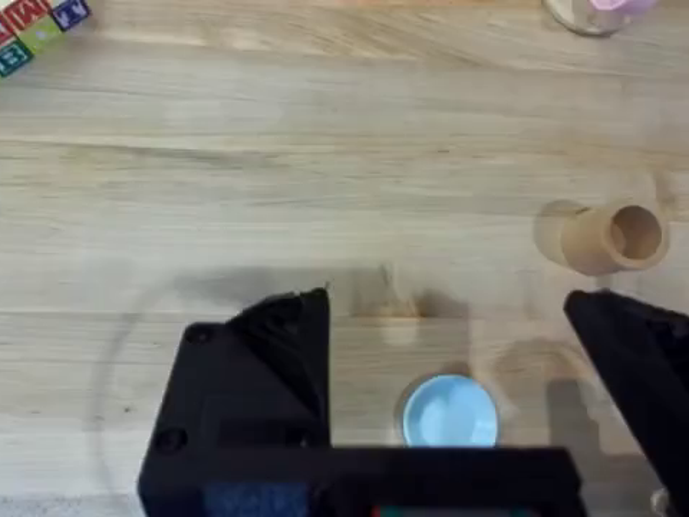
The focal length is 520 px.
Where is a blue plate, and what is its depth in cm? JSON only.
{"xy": [451, 410], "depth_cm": 43.8}
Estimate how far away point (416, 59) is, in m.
0.471
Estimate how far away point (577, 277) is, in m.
0.466
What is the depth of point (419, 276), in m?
0.451
